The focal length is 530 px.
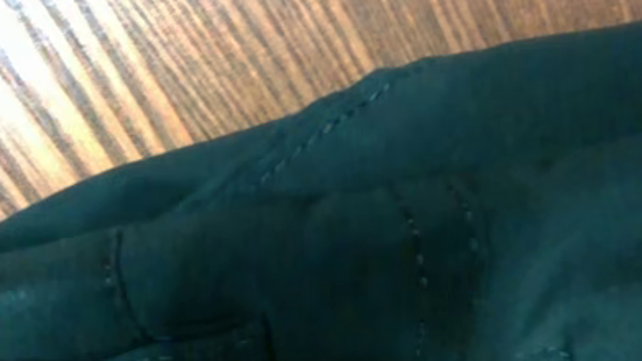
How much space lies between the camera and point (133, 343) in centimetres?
8.4

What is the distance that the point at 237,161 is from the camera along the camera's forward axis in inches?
3.74

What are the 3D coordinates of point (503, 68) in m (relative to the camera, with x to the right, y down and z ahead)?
(0.033, -0.020, 0.102)

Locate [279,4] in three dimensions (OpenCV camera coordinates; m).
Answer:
(-0.008, -0.032, 0.099)

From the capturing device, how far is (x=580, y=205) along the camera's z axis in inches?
3.95

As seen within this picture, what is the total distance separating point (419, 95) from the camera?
0.325 feet

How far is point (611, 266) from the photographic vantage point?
4.08 inches

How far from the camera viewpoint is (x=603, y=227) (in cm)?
10.2

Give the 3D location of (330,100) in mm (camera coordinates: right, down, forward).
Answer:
(2, -15, 100)

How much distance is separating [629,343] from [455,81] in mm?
62

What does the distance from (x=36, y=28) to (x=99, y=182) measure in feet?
0.095

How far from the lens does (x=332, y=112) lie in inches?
3.85

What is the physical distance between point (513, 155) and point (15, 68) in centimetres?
9.2

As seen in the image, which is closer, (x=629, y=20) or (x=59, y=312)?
(x=59, y=312)

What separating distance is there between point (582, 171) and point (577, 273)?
19 millimetres

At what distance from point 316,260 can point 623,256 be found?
0.059 metres

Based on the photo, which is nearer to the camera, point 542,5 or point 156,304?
point 156,304

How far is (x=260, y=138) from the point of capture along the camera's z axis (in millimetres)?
97

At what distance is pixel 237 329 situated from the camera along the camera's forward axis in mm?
88
